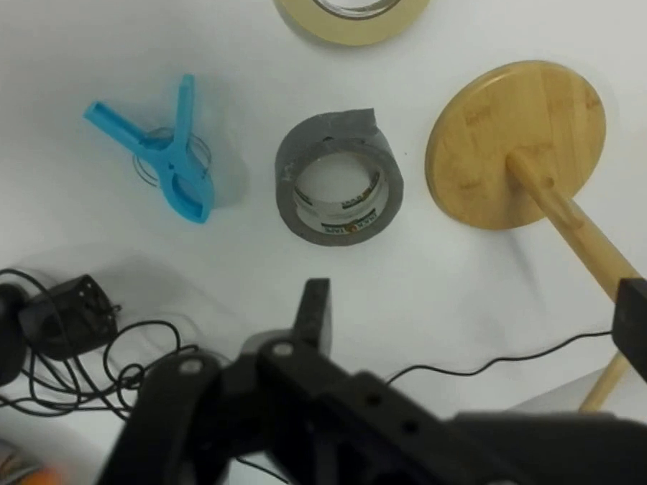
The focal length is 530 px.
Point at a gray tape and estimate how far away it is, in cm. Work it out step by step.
Position in the image: (342, 223)
Endpoints: (314, 116), (356, 243)
Size in the image = sqrt((356 - 314)^2 + (243 - 116)^2) = 134 px
Real size: about 11.0 cm
Distance from the camera = focal length * real size / size in the image = 530 * 11.0 / 134 = 43.5 cm
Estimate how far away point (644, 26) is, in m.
0.436
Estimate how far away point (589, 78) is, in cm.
45.5
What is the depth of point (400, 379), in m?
0.650
